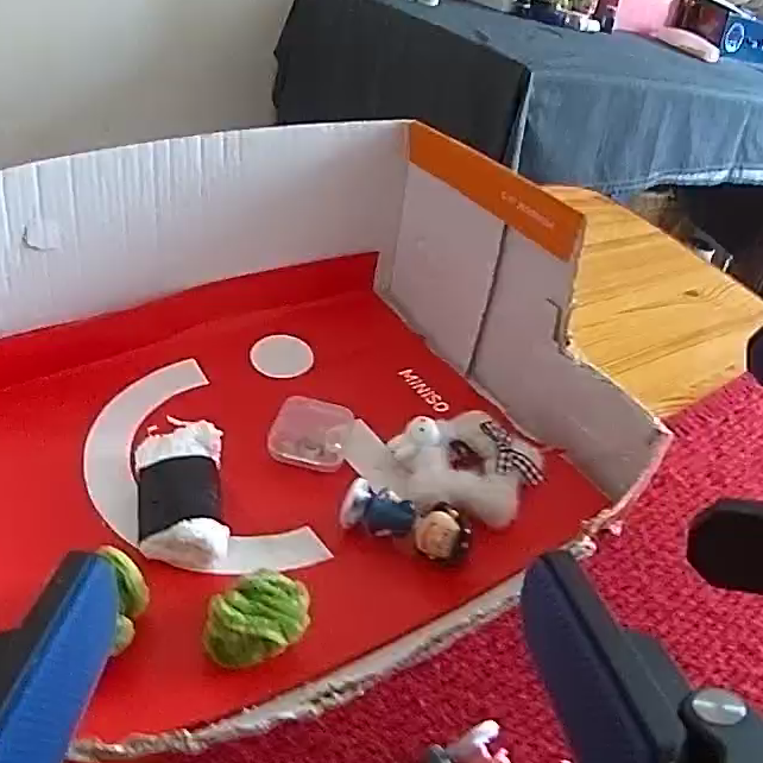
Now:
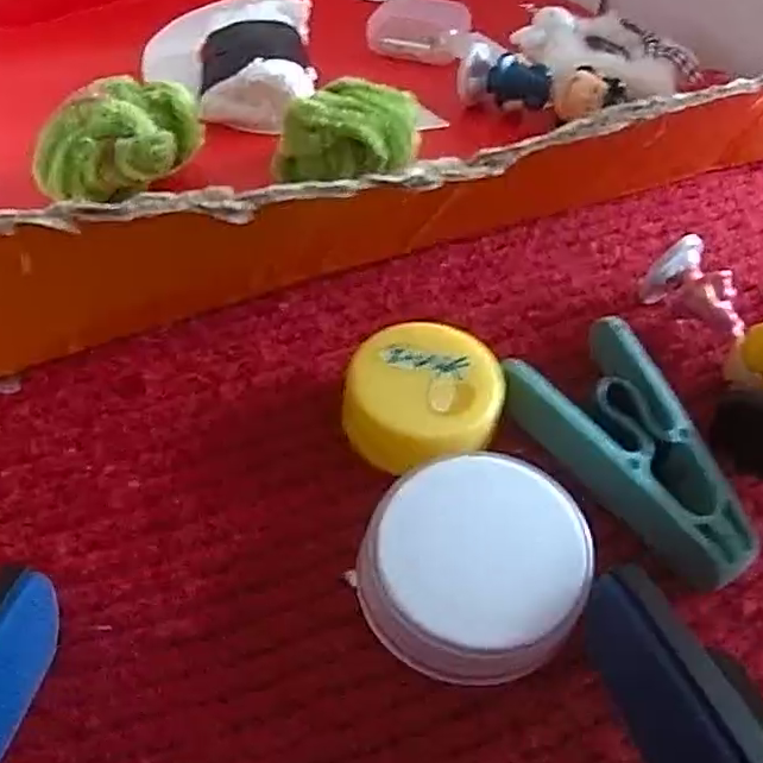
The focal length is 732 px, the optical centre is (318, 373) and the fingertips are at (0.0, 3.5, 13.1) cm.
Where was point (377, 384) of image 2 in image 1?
out of view
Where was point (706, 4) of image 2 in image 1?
[559, 388]
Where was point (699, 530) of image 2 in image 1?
out of view
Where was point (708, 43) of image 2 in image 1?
[556, 424]
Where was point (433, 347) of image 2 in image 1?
out of view
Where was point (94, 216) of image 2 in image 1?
[106, 755]
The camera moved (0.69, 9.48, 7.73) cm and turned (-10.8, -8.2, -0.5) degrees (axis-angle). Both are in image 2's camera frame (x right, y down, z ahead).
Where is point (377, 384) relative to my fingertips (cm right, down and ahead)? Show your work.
Same point in image 1: out of view, so can't triangulate
Depth ≈ 13.8 cm
Right of the camera = (x - centre x) * depth / focal length = (377 - 318) * 13.8 / 732 = 1.1 cm
Down from the camera = (y - centre y) * depth / focal length = (384 - 373) * 13.8 / 732 = 0.2 cm
From the fingertips = (right, down, depth) - fingertips = (1.1, 0.2, 13.8) - (0.0, 3.5, 13.1) = (1.1, -3.3, 0.7) cm
Would closing now pinch that exact spot? no
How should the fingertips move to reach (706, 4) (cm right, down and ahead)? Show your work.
Same point in image 1: (559, 388)
Lens distortion: too large to triangulate
Depth ≈ 23.7 cm
Right of the camera ≈ 15.6 cm
Down from the camera ≈ -14.9 cm
From the fingertips = (right, down, depth) - fingertips = (15.6, -14.9, 23.7) - (0.0, 3.5, 13.1) = (15.6, -18.4, 10.6) cm
Would closing now pinch that exact spot? no
